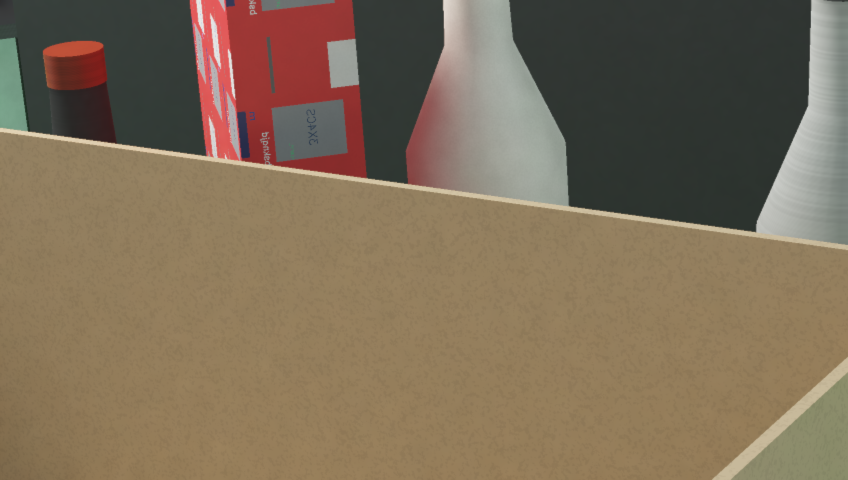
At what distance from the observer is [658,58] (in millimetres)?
1347

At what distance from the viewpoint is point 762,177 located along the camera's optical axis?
1.332 metres

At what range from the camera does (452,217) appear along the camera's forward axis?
893 mm

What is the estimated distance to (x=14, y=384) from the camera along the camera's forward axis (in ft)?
3.513

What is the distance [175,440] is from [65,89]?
0.195 metres

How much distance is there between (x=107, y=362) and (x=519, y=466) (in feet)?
0.724

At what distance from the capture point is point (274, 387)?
3.206ft

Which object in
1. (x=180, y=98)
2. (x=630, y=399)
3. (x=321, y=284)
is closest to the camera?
(x=630, y=399)

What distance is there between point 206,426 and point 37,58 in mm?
713

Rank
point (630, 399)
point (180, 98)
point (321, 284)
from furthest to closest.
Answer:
point (180, 98)
point (321, 284)
point (630, 399)

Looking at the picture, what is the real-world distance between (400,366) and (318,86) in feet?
0.428

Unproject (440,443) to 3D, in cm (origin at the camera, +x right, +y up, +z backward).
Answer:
(0.7, -8.5, -93.5)

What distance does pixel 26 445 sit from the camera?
3.544 feet

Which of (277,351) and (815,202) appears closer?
(815,202)

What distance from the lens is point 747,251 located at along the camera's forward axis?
823mm

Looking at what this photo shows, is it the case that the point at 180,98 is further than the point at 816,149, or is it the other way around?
the point at 180,98

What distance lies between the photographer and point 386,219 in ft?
2.993

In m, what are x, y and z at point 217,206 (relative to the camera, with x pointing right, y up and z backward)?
(-0.089, 0.014, -0.961)

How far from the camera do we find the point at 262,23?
95.7 centimetres

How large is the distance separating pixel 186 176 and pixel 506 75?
0.162 meters

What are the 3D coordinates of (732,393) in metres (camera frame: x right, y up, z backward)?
(0.117, -0.058, -0.847)

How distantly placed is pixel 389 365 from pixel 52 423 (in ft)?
0.688
